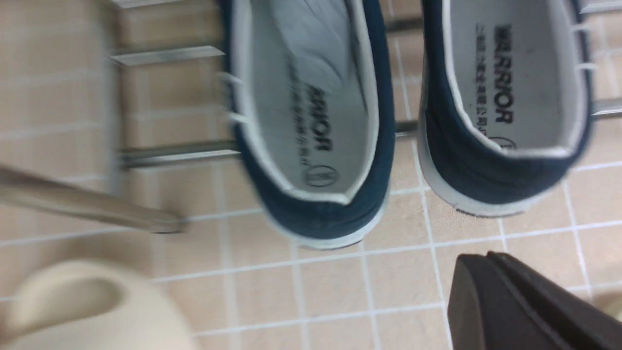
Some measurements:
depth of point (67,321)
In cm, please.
Approx. 30.5 cm
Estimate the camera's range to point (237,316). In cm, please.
Approx. 31.4 cm
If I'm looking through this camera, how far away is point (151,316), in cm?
Approx. 28.5 cm
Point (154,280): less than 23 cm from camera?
Nope
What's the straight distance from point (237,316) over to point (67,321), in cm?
Approx. 11.6 cm
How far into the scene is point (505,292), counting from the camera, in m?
Approx. 0.096 m
